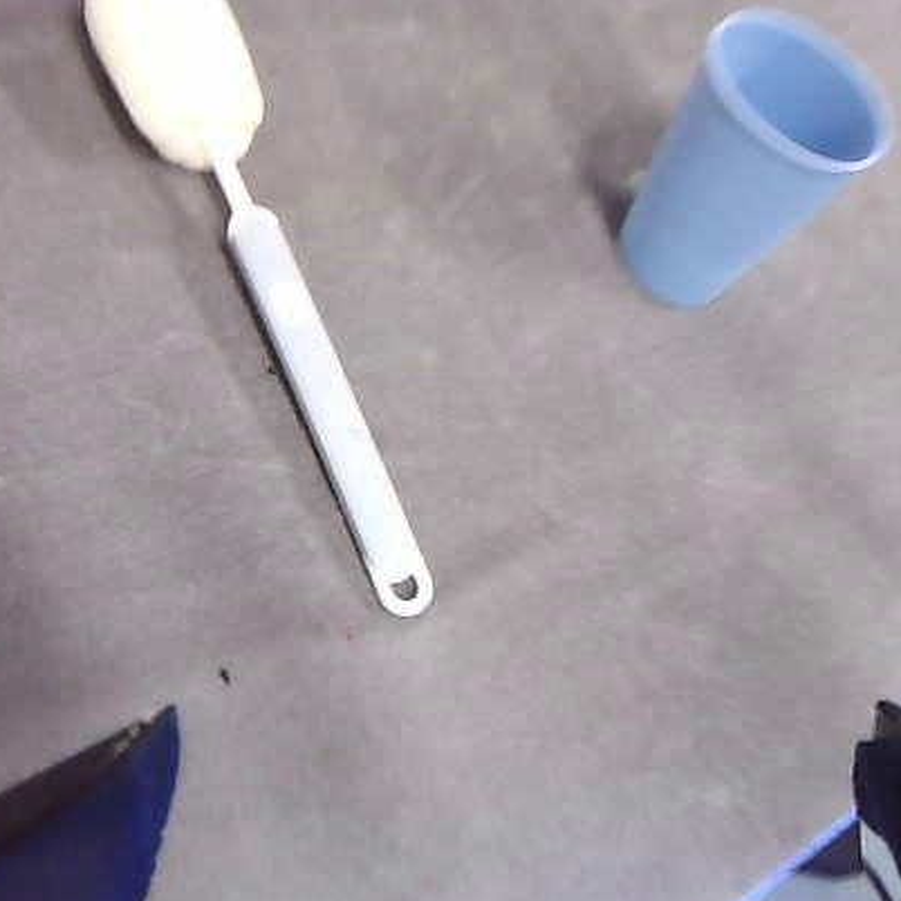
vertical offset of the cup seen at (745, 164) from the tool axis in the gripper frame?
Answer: Up 6.7 cm.
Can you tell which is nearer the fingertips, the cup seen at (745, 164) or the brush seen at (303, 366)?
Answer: The brush.
